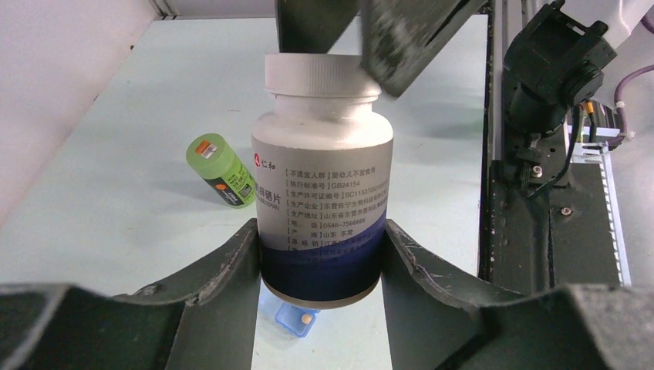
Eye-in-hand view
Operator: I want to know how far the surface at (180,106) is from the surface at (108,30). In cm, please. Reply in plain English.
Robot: Straight line: 28.6 centimeters.
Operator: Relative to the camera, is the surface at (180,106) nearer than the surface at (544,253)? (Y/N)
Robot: N
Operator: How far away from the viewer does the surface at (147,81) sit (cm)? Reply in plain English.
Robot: The depth is 65.0 centimeters.
